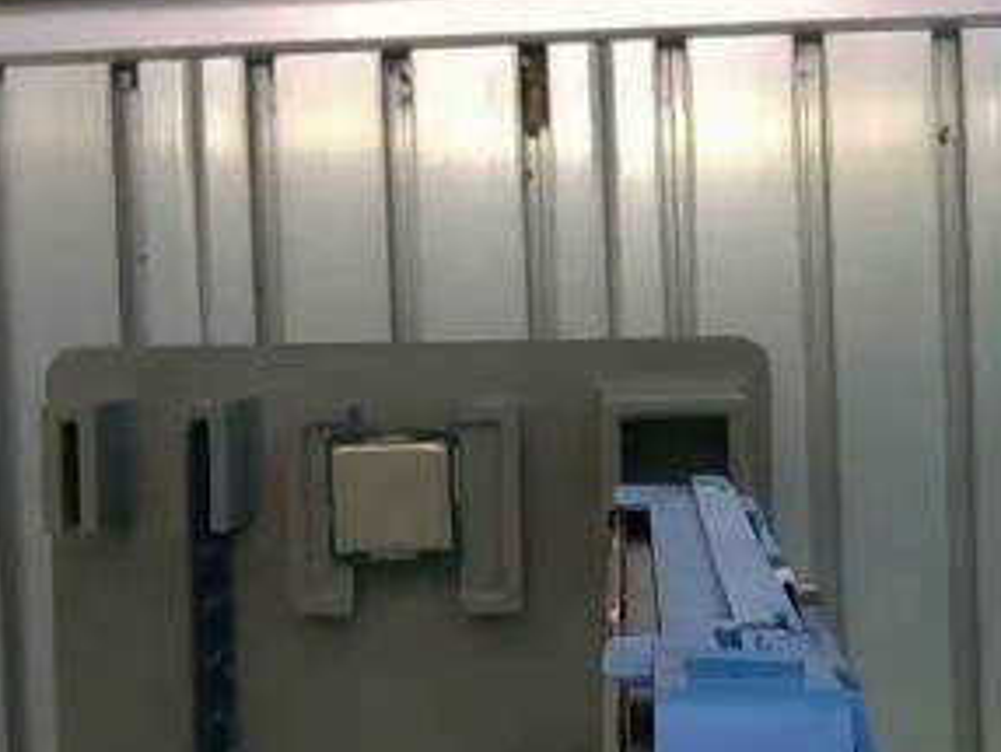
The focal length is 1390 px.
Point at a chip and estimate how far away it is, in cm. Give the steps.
Position in the image: (390, 491)
Edges: (392, 435), (392, 561)
Span in the image = 561 - 435 = 126 px
True span ≈ 3.5 cm
Distance = focal length * true span / span in the image = 1390 * 3.5 / 126 = 38.6 cm
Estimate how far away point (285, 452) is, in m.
0.394
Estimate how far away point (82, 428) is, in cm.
37.5
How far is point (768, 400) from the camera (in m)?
0.397
